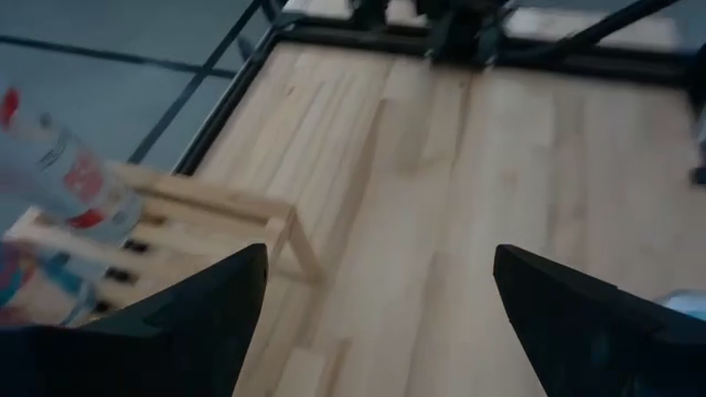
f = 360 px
To get my fingers lined up with the can at (x=55, y=172), which way and how far do I move sideways? In centimetres, please. Format: JSON Positive means right. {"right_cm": -21.5}
With 30 cm more along my pointing direction, would I still be short of the can at (x=55, y=172)? Format: JSON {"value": false}
